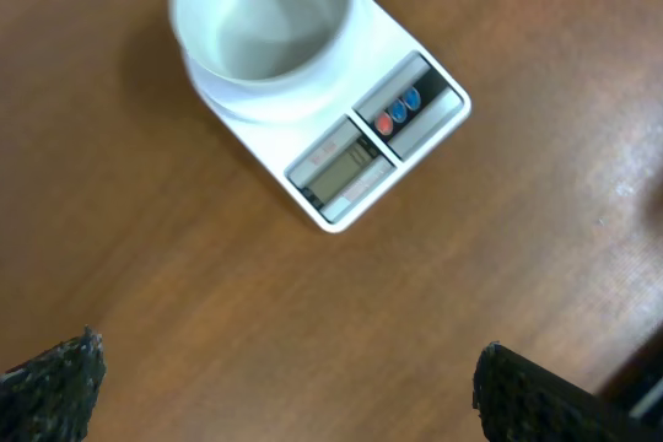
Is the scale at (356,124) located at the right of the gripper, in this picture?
yes
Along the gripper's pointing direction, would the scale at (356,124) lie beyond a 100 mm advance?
yes
